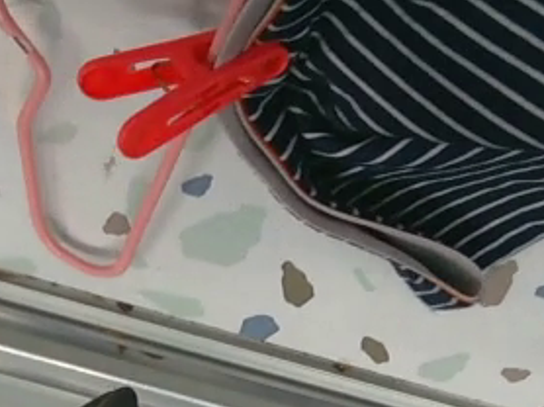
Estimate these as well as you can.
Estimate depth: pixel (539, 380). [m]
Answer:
0.265 metres, roughly.
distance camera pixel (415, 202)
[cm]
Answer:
Estimated at 20.9 centimetres.
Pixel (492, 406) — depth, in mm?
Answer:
Its depth is about 277 millimetres.
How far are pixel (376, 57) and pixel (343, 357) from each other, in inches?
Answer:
roughly 4.9 inches
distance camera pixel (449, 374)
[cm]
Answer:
The camera is 27.2 centimetres from pixel (449, 374).
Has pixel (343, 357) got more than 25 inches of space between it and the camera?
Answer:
no
